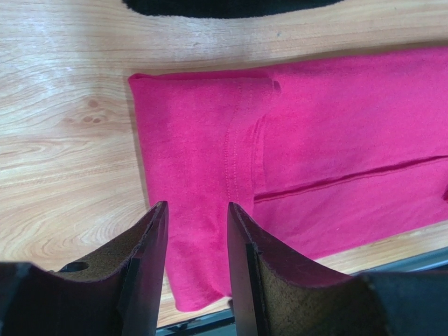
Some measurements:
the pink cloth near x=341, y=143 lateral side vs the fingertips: Right
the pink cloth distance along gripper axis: 10.0 cm
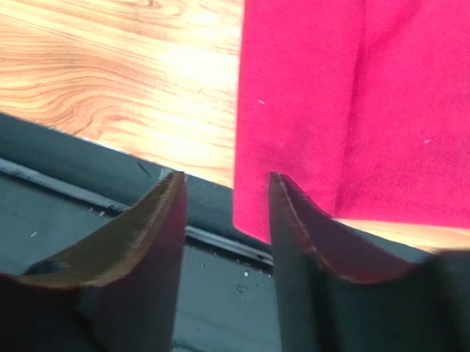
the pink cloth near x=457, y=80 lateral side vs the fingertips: Right
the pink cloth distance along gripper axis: 6.2 cm
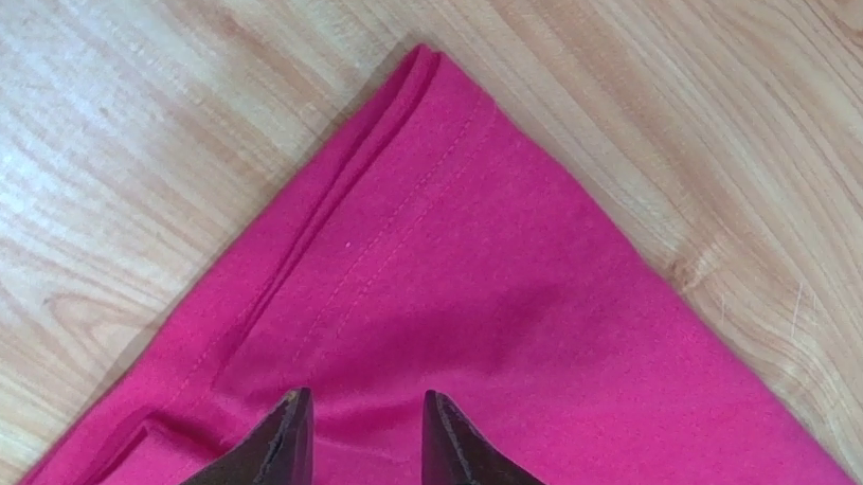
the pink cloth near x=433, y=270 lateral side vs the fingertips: Right
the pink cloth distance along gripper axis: 5.8 cm
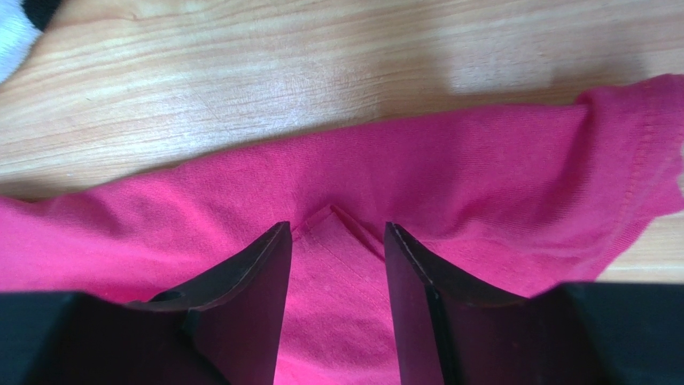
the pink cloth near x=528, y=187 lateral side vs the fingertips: Right
